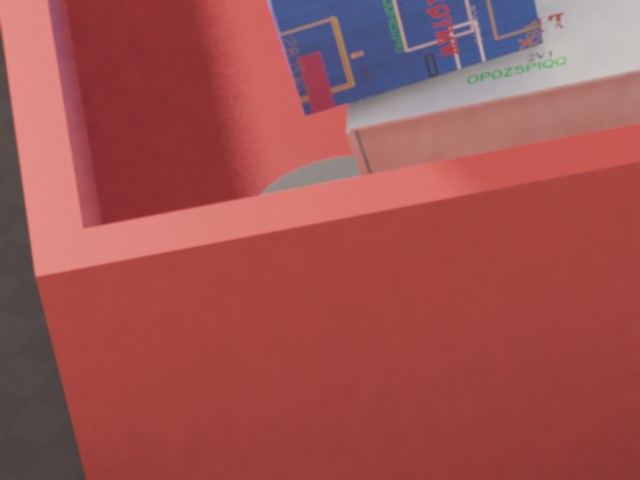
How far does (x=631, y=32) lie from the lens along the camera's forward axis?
0.657m

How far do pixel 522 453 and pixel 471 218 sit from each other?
0.087m

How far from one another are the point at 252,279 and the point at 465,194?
0.170 feet

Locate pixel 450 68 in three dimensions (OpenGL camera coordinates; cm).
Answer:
(3.3, 4.3, -66.3)

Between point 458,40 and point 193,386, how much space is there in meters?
0.115

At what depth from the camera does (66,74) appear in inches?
27.00

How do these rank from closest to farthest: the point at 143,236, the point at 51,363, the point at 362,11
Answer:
the point at 143,236, the point at 362,11, the point at 51,363

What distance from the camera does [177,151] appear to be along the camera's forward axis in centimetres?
77.2

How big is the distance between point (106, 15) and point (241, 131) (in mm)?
71

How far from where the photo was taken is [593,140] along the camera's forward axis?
1.943 ft

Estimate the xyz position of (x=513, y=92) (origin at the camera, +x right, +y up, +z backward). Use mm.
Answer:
(48, 37, -652)

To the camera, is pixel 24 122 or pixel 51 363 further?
pixel 51 363

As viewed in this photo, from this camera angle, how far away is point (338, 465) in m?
0.643

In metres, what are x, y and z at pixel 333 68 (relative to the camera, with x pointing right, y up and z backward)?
(0.003, 0.043, -0.655)

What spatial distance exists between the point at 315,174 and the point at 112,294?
15.6 centimetres

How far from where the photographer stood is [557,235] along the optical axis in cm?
59.9

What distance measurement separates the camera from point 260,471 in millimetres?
640

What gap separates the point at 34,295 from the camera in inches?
29.17

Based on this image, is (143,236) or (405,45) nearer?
(143,236)

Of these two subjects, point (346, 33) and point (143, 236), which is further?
point (346, 33)

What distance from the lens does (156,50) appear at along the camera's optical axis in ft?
2.636

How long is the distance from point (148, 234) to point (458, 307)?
7.7 cm

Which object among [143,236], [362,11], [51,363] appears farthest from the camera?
[51,363]
